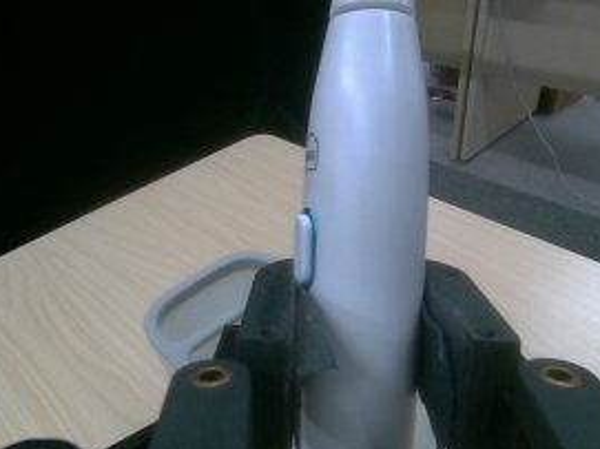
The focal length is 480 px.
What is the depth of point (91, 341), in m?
0.37
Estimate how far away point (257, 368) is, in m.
0.07
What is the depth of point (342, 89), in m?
0.09
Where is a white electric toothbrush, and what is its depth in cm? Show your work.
Location: (361, 217)
Endpoints: (295, 262), (423, 268)
Apparent size = √((423 - 295)² + (268 - 262)²) = 128 px
Physical size ≈ 2.4 cm
Depth = focal length × physical size / apparent size = 480 × 2.4 / 128 = 9.0 cm
